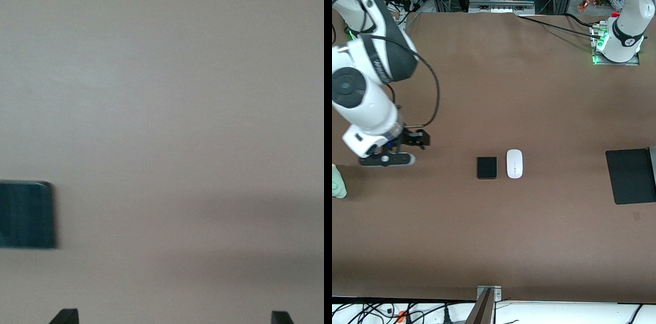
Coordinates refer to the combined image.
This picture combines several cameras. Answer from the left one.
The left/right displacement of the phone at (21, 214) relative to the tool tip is 20.1 cm to the left.
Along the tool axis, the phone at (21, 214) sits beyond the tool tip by 23.2 cm.
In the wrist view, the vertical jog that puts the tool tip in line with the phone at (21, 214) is 1.6 cm up.
